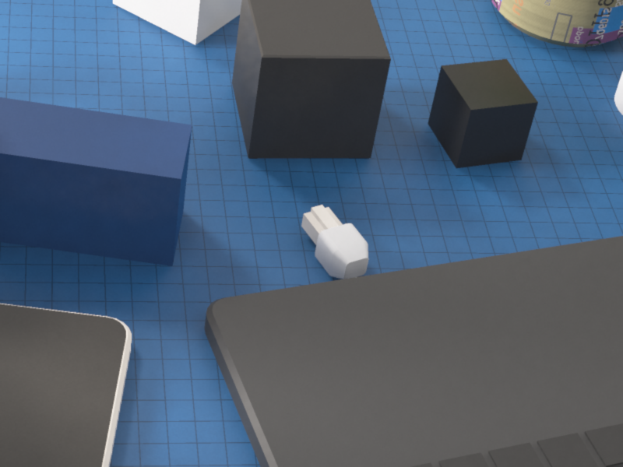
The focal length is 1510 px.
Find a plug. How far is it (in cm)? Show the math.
Pixel: (336, 244)
Endpoints: (316, 257), (355, 227)
Size in the image = sqrt((355 - 316)^2 + (257 - 227)^2) = 49 px
True size ≈ 1.9 cm
Depth = focal length * true size / size in the image = 1510 * 1.9 / 49 = 58.6 cm
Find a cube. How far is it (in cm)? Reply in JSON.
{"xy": [309, 78], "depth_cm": 61.6}
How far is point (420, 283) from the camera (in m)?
0.578
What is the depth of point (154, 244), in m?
0.578
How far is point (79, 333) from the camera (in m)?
0.540
